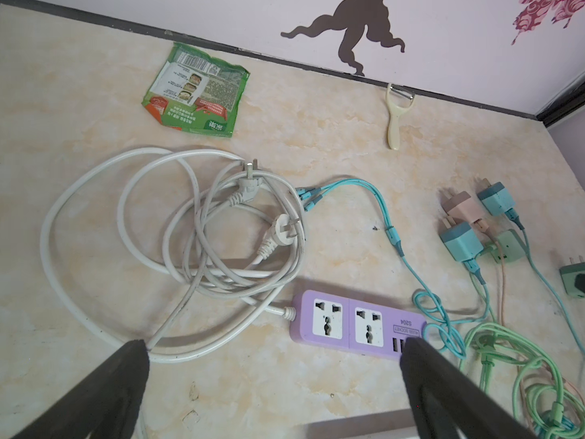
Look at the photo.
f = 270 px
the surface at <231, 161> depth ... 36 cm
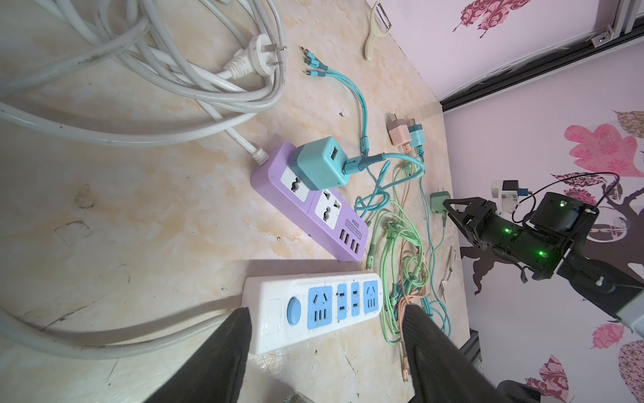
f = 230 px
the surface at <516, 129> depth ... 71 cm
